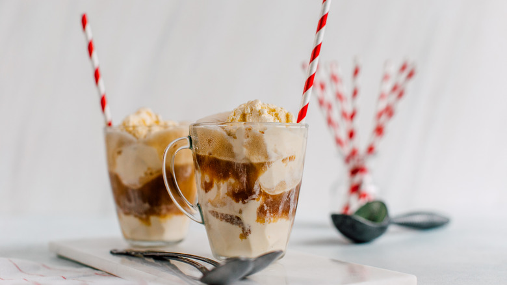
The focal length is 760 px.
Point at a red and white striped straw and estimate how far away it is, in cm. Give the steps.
Pixel: (97, 69)
Opposite edges: (84, 13), (110, 125)
Apparent span = sqrt((110 - 84)^2 + (125 - 13)^2) = 115 px
Real span ≈ 10.6 cm
Distance = focal length * real span / apparent span = 760 * 10.6 / 115 = 70.1 cm
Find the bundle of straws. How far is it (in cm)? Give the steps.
Pixel: (347, 121)
Opposite edges: (351, 212), (357, 60)
Apparent span = sqrt((357 - 351)^2 + (212 - 60)^2) = 152 px
Real span ≈ 19.3 cm
Distance = focal length * real span / apparent span = 760 * 19.3 / 152 = 96.5 cm
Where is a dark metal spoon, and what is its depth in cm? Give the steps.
Pixel: (380, 222)
Opposite edges: (333, 223), (448, 218)
Apparent span = sqrt((448 - 333)^2 + (223 - 218)^2) = 115 px
Real span ≈ 12.0 cm
Distance = focal length * real span / apparent span = 760 * 12.0 / 115 = 79.3 cm
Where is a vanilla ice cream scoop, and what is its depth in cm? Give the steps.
Pixel: (260, 113)
Opposite edges: (232, 112), (293, 116)
Apparent span = sqrt((293 - 232)^2 + (116 - 112)^2) = 61 px
Real span ≈ 4.8 cm
Distance = focal length * real span / apparent span = 760 * 4.8 / 61 = 59.8 cm
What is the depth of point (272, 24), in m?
1.11
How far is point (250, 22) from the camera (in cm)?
110.2
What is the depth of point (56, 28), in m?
1.00
